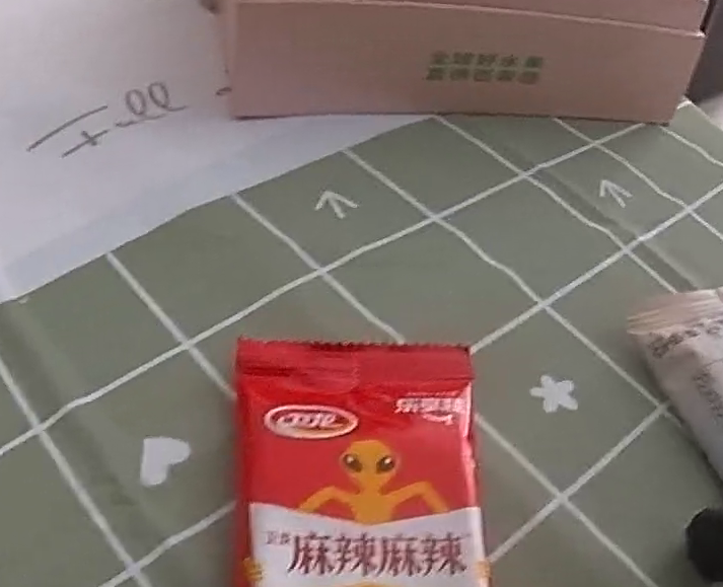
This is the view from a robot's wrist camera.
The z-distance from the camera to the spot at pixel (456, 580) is 151mm.
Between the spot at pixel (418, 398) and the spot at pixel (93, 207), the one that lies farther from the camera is the spot at pixel (93, 207).
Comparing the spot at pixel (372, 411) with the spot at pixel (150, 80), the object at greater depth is the spot at pixel (150, 80).
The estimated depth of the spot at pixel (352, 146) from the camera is 280mm.
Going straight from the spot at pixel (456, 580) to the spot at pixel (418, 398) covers 48mm.
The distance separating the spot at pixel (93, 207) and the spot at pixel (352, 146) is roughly 96mm.
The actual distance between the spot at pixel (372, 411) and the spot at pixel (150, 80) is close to 196mm.
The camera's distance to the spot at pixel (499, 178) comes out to 275mm.
